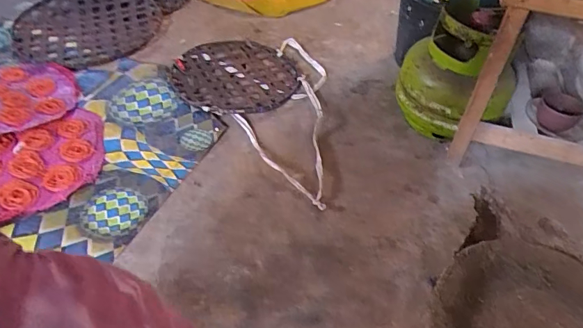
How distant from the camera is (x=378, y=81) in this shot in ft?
4.245

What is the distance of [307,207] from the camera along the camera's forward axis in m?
0.927

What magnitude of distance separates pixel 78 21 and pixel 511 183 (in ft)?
4.874

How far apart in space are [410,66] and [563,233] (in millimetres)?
511

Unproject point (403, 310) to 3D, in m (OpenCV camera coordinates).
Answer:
(0.198, 0.260, 0.771)

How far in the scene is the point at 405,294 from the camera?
2.601 ft

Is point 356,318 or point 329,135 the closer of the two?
point 356,318

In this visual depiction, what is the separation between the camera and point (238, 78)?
129.5 cm

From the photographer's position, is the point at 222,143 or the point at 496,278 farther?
the point at 222,143

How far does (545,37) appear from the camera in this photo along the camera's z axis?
112.8 cm

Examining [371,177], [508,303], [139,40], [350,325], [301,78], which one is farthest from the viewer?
[139,40]

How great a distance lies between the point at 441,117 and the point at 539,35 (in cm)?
37.8

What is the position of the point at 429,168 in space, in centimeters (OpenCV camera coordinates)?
(33.3, 1.1, 104.8)

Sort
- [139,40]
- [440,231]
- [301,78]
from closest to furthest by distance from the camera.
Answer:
[440,231], [301,78], [139,40]

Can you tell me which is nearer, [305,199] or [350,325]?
[350,325]

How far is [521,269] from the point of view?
884 millimetres

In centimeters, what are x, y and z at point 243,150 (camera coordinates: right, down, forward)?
(-11.5, -3.2, 103.5)

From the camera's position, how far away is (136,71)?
127.9cm

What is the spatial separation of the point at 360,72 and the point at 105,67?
79.5 cm

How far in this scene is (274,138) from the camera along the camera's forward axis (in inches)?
43.42

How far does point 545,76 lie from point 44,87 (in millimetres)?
1439

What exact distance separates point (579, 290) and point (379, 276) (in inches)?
15.74

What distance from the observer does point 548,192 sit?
102.6cm
